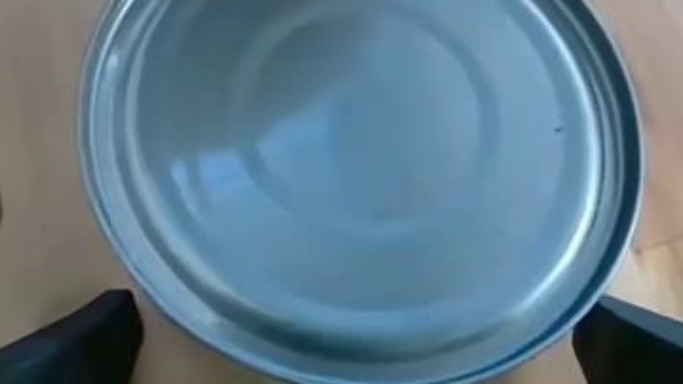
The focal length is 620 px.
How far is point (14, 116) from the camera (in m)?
0.109
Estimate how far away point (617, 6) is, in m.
0.131
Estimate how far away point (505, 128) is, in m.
0.091
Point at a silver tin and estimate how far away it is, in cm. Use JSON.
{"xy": [358, 126], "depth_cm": 9.1}
